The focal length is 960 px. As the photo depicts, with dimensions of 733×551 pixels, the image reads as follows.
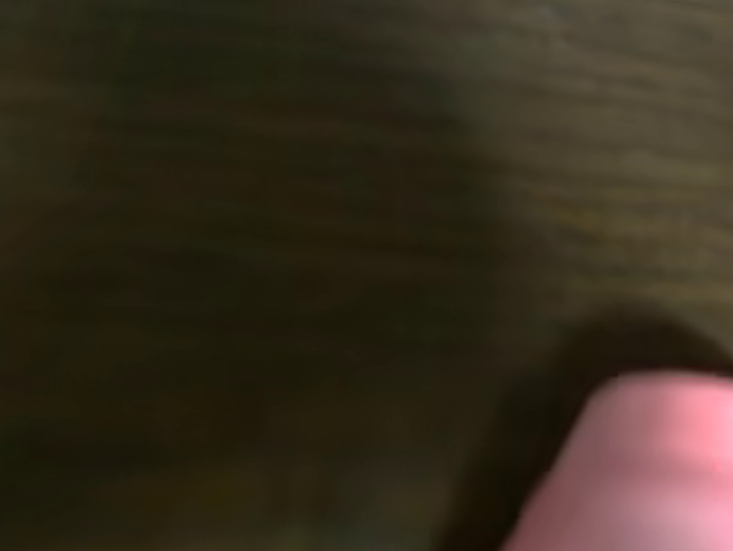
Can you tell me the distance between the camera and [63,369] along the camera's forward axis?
0.493 ft

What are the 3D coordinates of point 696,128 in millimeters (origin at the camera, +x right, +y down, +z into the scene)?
(64, -29, 179)

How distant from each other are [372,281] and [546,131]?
0.141 ft

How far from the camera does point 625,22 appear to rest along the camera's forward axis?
0.593ft

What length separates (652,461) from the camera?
162 millimetres

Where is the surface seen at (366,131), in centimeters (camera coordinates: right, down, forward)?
(0.1, -2.4, 16.7)

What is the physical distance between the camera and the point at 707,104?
18.0cm

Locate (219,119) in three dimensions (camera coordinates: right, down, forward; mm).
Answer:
(-23, -25, 163)

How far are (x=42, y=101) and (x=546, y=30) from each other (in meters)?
0.086

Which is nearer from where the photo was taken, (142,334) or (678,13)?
(142,334)

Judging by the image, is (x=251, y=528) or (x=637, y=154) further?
(x=637, y=154)

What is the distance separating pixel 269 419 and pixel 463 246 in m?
0.044

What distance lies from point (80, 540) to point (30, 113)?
0.212 feet

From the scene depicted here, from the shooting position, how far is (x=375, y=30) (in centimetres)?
17.1

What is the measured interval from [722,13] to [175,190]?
4.37 inches

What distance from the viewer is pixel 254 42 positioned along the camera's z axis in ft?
0.546

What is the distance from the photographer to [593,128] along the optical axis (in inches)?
6.87

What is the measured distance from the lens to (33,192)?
15.5 centimetres

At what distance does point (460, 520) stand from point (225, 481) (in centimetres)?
3.8

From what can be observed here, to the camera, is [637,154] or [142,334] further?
[637,154]

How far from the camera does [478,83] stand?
17.2cm
